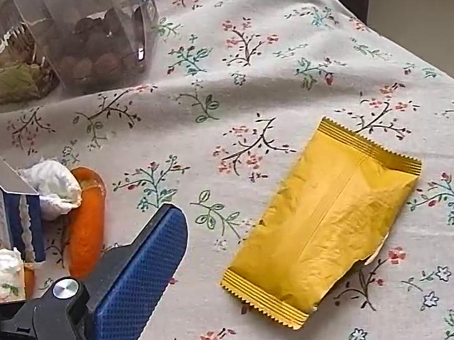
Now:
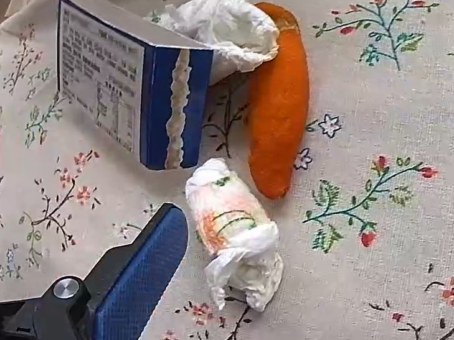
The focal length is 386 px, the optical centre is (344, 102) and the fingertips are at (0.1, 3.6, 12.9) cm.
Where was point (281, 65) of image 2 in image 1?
[85, 210]
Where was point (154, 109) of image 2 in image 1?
[13, 227]
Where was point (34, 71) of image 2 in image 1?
out of view
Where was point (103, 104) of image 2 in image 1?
out of view
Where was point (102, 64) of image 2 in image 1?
out of view
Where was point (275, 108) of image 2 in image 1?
[80, 238]
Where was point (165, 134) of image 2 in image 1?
[22, 242]
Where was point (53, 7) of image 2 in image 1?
out of view
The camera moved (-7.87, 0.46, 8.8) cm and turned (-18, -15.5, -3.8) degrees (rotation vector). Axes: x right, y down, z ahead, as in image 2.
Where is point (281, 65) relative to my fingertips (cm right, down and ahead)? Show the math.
Same point in image 1: (85, 210)
Lens distortion: too large to triangulate
Depth by eye ~ 14.8 cm
Right of the camera = (x - centre x) * depth / focal length = (281 - 344) * 14.8 / 386 = -2.4 cm
Down from the camera = (y - centre y) * depth / focal length = (65 - 102) * 14.8 / 386 = -1.4 cm
Offset = (right, down, depth) - fingertips = (-2.4, -1.4, 14.8) - (0.1, 3.6, 12.9) = (-2.5, -5.0, 1.9) cm
Is that point where the fingertips would close? no
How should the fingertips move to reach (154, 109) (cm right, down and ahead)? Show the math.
Same point in image 1: (13, 227)
Lens distortion: too large to triangulate
Depth by eye ~ 13.8 cm
Right of the camera ~ -7.5 cm
Down from the camera ~ 0.3 cm
Offset = (right, down, depth) - fingertips = (-7.5, 0.3, 13.8) - (0.1, 3.6, 12.9) = (-7.6, -3.3, 0.9) cm
Is that point where the fingertips would close? no
